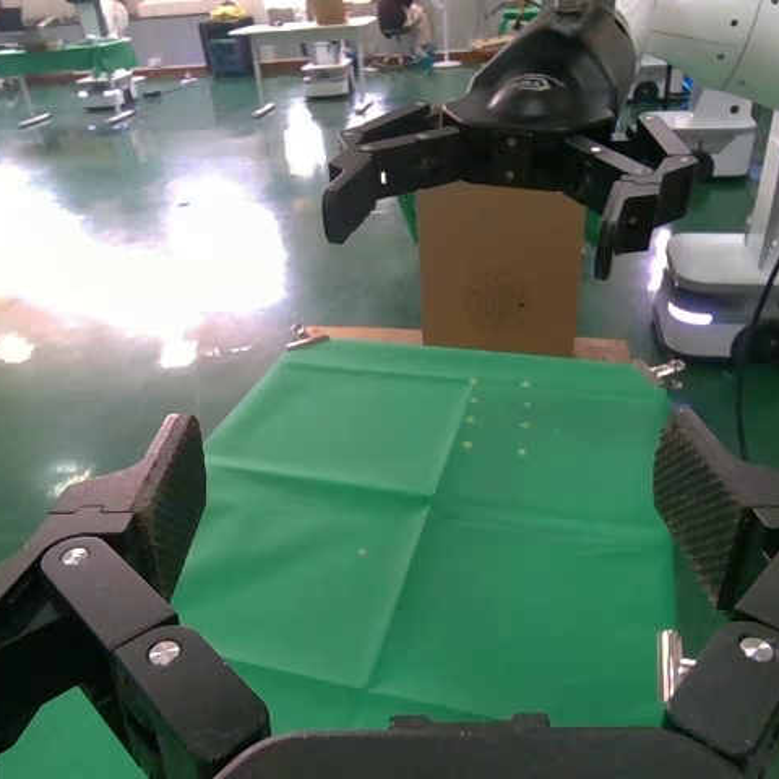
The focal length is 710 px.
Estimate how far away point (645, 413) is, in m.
1.014
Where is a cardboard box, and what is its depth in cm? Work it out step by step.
Position in the image: (499, 234)
Edges: (420, 261), (580, 274)
Span in the image = sqrt((580 - 420)^2 + (274 - 261)^2) = 161 px
Physical span: about 41.1 cm
Distance = focal length * physical span / span in the image = 710 * 41.1 / 161 = 181.2 cm
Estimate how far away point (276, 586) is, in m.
0.734
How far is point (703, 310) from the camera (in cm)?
242.5
